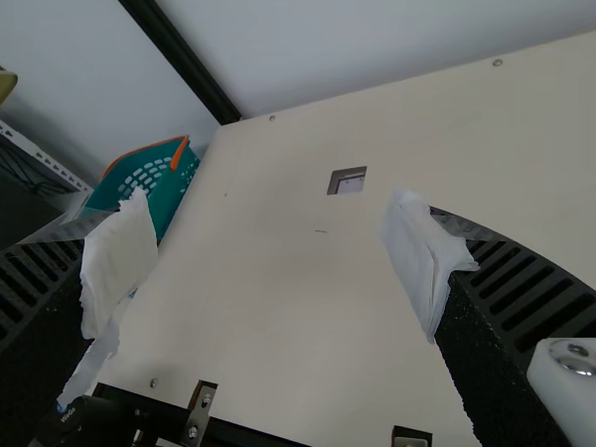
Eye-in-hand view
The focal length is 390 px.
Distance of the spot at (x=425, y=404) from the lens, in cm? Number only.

40.2

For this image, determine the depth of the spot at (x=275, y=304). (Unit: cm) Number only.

56.5

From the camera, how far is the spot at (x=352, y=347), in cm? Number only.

47.4

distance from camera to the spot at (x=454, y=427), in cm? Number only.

37.9

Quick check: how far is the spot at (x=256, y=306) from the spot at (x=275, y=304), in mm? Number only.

32

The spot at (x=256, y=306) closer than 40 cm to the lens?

No.

